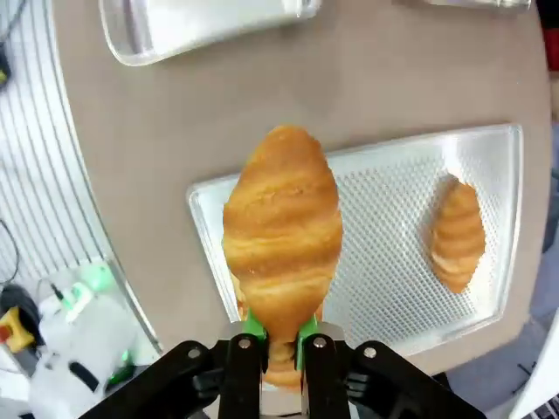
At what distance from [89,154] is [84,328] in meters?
0.299

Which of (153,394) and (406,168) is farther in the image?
(406,168)

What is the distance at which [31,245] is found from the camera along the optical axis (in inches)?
18.75

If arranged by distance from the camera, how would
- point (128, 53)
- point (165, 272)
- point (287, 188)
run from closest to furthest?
point (287, 188)
point (128, 53)
point (165, 272)

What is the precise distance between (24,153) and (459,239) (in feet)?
2.202

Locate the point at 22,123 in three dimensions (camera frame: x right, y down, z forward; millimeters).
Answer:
(-443, -159, 394)

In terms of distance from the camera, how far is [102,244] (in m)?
0.484

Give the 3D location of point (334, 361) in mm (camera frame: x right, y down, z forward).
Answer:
(16, 44, 89)

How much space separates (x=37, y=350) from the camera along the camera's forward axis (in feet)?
1.700

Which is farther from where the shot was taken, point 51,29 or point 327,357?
point 51,29

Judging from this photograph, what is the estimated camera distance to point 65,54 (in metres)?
0.253

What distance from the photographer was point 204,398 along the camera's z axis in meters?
0.096

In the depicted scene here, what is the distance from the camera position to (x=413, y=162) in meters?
0.323

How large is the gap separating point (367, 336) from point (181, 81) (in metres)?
0.390

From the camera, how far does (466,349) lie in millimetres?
445

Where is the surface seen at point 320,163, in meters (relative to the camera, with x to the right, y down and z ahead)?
(0.015, -0.020, 0.117)

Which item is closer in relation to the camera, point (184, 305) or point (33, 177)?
point (184, 305)

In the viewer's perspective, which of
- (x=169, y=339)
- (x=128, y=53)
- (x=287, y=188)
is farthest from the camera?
(x=169, y=339)

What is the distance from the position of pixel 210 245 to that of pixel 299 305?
0.792 feet

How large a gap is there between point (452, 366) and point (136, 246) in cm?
53.9

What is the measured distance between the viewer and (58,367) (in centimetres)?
33.8

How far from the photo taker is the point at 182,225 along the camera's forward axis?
13.12 inches

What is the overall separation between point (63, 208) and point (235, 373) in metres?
0.521
